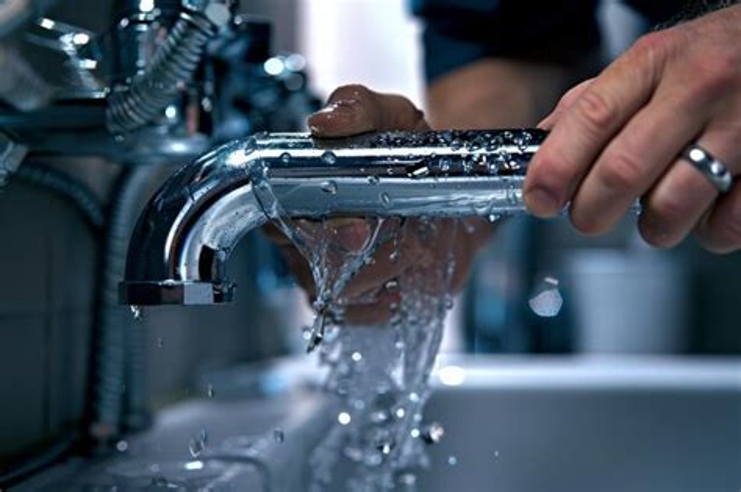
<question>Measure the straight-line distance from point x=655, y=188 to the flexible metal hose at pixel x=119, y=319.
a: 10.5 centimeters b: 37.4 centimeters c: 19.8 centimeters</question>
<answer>b</answer>
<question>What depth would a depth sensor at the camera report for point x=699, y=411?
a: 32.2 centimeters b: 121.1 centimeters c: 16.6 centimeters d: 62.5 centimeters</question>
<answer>b</answer>
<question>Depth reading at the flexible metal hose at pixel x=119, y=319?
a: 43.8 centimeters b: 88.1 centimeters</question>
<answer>b</answer>
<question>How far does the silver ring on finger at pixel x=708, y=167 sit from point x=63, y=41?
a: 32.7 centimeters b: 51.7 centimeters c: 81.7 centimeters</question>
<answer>a</answer>
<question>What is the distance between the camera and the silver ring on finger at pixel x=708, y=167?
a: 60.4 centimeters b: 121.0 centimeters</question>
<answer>a</answer>
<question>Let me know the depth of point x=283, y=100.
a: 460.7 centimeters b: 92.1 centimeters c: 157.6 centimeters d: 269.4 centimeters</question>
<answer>b</answer>
